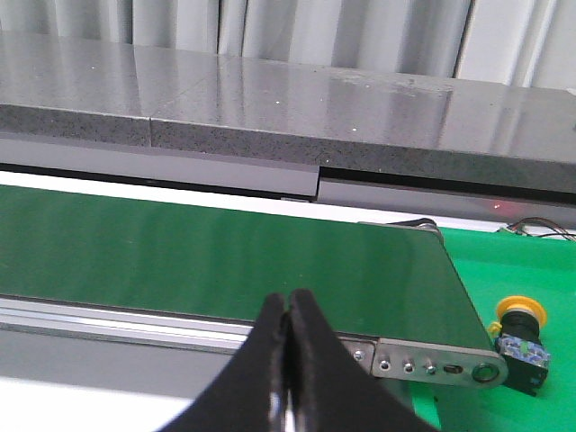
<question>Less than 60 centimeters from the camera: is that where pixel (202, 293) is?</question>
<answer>yes</answer>
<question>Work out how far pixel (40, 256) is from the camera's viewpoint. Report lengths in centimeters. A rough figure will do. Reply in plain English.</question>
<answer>The camera sees pixel (40, 256) at a depth of 32 centimeters.</answer>
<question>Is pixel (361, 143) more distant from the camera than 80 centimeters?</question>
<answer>no</answer>
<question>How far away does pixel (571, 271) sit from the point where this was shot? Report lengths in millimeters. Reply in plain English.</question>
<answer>Pixel (571, 271) appears at a camera distance of 496 millimeters.</answer>
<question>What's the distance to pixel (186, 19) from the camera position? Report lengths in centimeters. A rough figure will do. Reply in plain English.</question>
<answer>The camera sees pixel (186, 19) at a depth of 107 centimeters.</answer>
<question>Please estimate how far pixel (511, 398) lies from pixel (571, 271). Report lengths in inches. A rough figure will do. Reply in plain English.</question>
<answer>The distance of pixel (511, 398) from pixel (571, 271) is about 9 inches.</answer>
